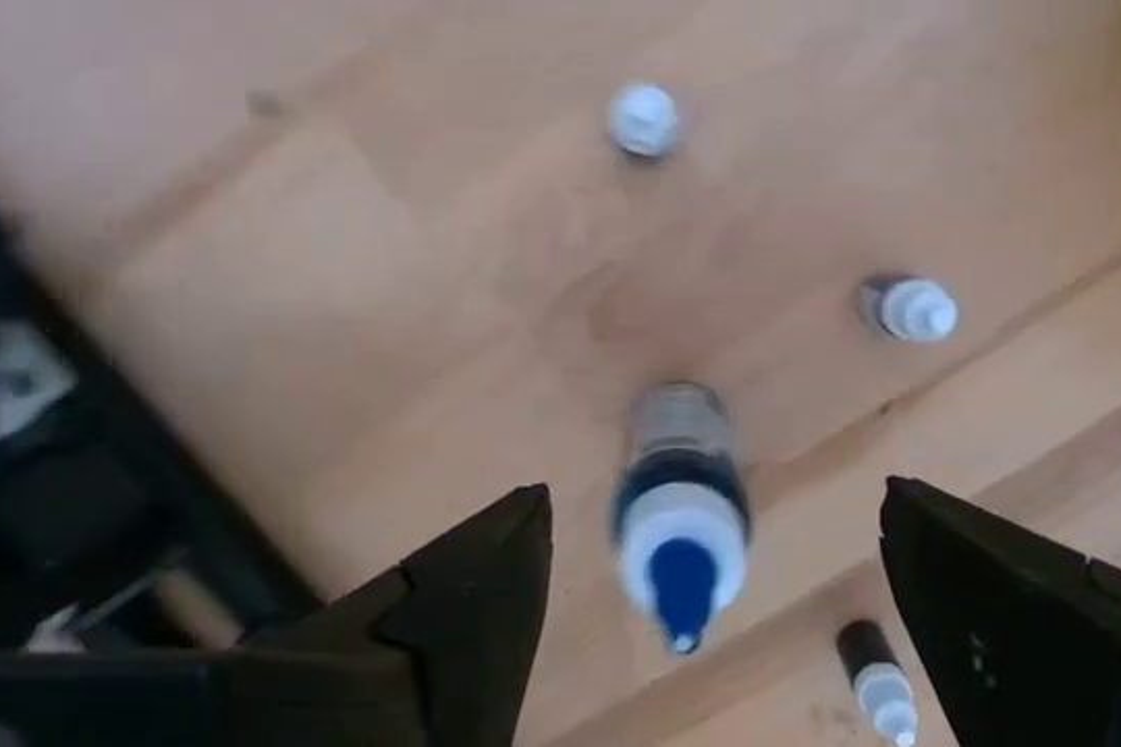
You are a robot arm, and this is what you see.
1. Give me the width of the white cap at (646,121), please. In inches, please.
Something like 0.8in.
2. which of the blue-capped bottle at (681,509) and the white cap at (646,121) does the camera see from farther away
Looks like the white cap.
